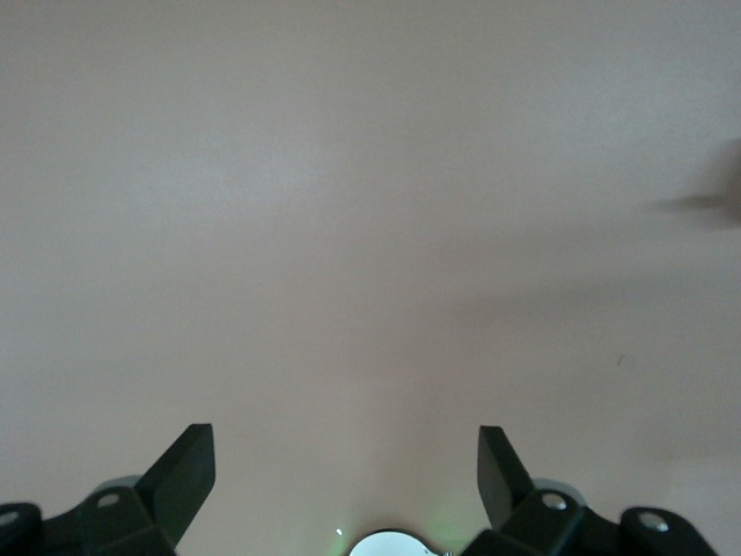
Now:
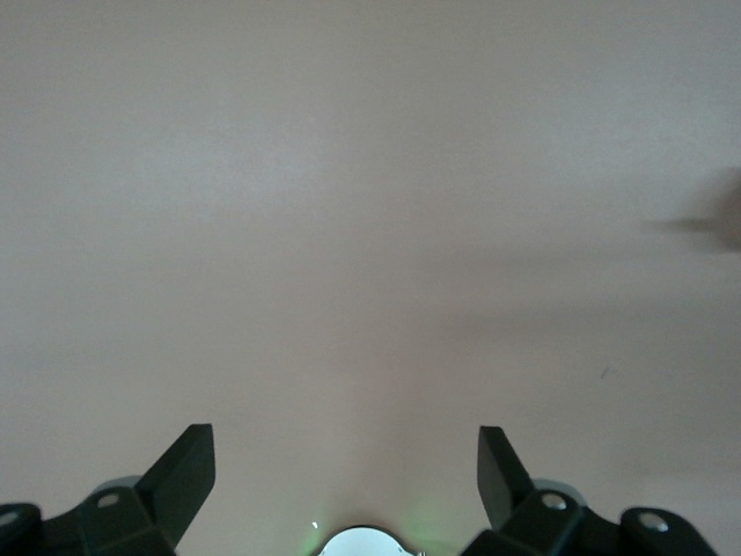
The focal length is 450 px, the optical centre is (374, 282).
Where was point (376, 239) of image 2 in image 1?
[377, 242]
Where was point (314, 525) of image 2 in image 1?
[338, 532]
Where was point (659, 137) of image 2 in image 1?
[657, 114]
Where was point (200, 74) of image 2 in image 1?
[189, 93]
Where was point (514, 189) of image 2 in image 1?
[512, 180]
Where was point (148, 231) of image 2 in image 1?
[151, 252]
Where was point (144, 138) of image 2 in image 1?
[139, 161]
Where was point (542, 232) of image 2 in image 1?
[544, 221]
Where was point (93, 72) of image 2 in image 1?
[84, 100]
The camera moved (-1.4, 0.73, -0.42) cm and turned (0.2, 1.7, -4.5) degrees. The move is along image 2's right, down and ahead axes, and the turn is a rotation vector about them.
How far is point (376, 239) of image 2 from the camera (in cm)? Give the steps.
In image 1: (377, 242)
Lens distortion: small
Without the rotation = (377, 242) rotated by (-0.2, -1.7, 4.5) degrees = (367, 243)
Parallax in x = 367 - 376 = -9 px, too small to triangulate
Depth ~ 64.8 cm
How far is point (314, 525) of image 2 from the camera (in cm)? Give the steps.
In image 1: (338, 532)
Lens distortion: small
Without the rotation = (338, 532) rotated by (-0.2, -1.7, 4.5) degrees = (305, 531)
Parallax in x = 305 - 314 = -9 px, too small to triangulate
Depth ~ 73.5 cm
